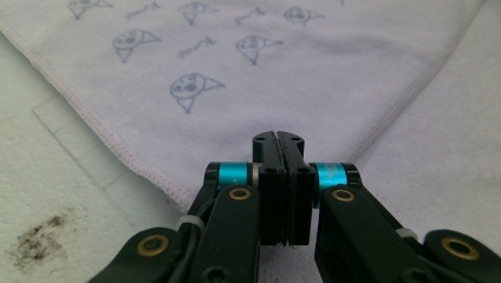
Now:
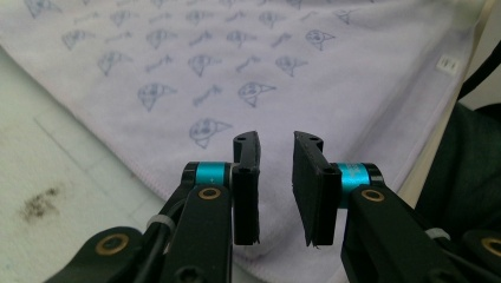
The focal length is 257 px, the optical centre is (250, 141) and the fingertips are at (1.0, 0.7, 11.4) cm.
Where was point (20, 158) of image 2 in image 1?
[13, 168]
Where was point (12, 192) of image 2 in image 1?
[0, 221]
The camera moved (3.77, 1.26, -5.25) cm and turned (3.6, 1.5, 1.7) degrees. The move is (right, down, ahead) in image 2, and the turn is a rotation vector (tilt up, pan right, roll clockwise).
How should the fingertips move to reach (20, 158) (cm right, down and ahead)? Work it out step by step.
Match in image 1: (13, 168)
Lens distortion: small
With the camera's turn undone = (13, 168) rotated by (-3.6, -1.5, -1.7) degrees = (-1, 193)
Disparity in y = 193 - 158 = 35 px
Pixels from centre = 193 - 141 = 52 px
Depth = (focal length * move down - pixels from centre * move ahead) / disparity = (257 * 1.26 - 52 * (-5.25)) / 35 = (323.82 - (-273)) / 35 = 596.82 / 35 = 17.1 cm
Right of the camera ≈ -15.5 cm
Down from the camera ≈ 1.1 cm
Offset = (right, down, depth) - fingertips = (-15.5, 1.1, 17.1) - (1.0, 0.7, 11.4) = (-16.5, 0.4, 5.7) cm
Between the fingers? no
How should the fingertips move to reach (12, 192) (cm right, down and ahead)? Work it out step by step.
Match in image 1: (0, 221)
Lens distortion: small
With the camera's turn undone = (0, 221) rotated by (-3.6, -1.5, -1.7) degrees = (-17, 249)
Disparity in y = 249 - 192 = 57 px
Pixels from centre = 249 - 141 = 108 px
Depth = (focal length * move down - pixels from centre * move ahead) / disparity = (257 * 1.26 - 108 * (-5.25)) / 57 = (323.82 - (-567)) / 57 = 890.82 / 57 = 15.6 cm
Right of the camera ≈ -14.6 cm
Down from the camera ≈ 3.1 cm
Offset = (right, down, depth) - fingertips = (-14.6, 3.1, 15.6) - (1.0, 0.7, 11.4) = (-15.6, 2.4, 4.2) cm
Between the fingers? no
